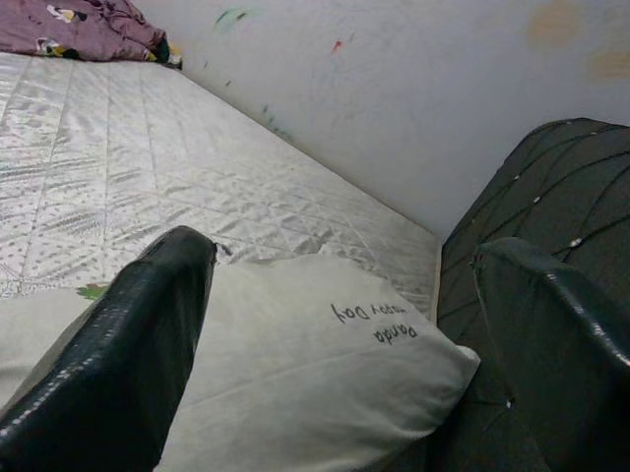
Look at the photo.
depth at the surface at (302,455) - 13.6 inches
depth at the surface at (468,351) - 23.9 inches
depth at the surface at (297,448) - 13.6 inches
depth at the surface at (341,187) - 54.6 inches
